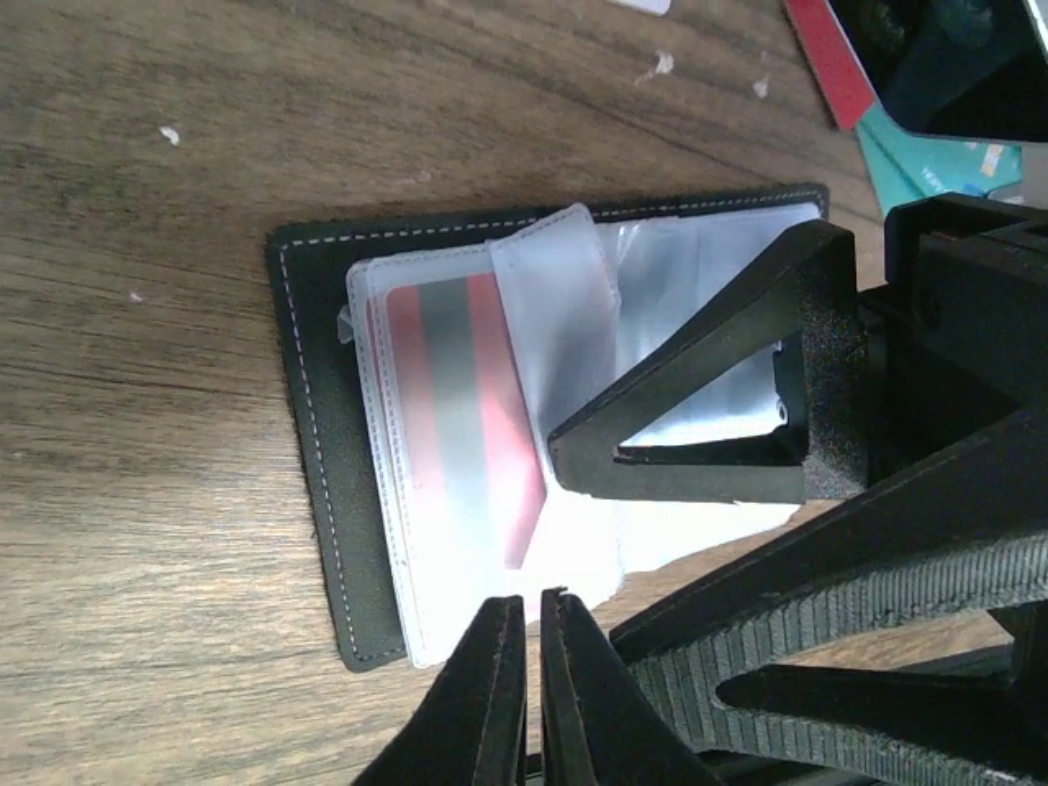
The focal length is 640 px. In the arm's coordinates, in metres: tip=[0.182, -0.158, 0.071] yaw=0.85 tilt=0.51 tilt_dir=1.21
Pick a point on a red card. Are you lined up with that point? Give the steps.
Red card: pixel (490, 411)
Going straight down, the gripper lands at: (419, 501)
Error right in the image ≈ 0.017 m
Error up in the image ≈ 0.019 m
Image right, in the arm's axes = (cos(yaw), sin(yaw)) = (cos(0.85), sin(0.85)) = (0.660, 0.751)
Image up, in the arm's axes = (-sin(yaw), cos(yaw)) = (-0.751, 0.660)
Move = error right × image right + error up × image up = 0.017 × (0.660, 0.751) + 0.019 × (-0.751, 0.660) = (-0.003, 0.025) m
New position = tip + move = (0.182, -0.158) + (-0.003, 0.025) = (0.179, -0.133) m
Length of the move = √((-0.003)² + 0.025²) = 0.025 m
Lined up (within 0.02 m)? 0.025 ≥ 0.02, so no
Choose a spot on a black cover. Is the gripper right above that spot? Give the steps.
Black cover: pixel (320, 444)
Going straight down, the gripper lands at: (419, 501)
Error right in the image ≈ -0.019 m
Error up in the image ≈ 0.014 m
Image right, in the arm's axes = (cos(yaw), sin(yaw)) = (cos(0.85), sin(0.85)) = (0.660, 0.751)
Image up, in the arm's axes = (-sin(yaw), cos(yaw)) = (-0.751, 0.660)
Move = error right × image right + error up × image up = -0.019 × (0.660, 0.751) + 0.014 × (-0.751, 0.660) = (-0.023, -0.005) m
New position = tip + move = (0.182, -0.158) + (-0.023, -0.005) = (0.159, -0.163) m
Length of the move = √((-0.023)² + (-0.005)²) = 0.024 m
Lined up (within 0.02 m)? 0.024 ≥ 0.02, so no
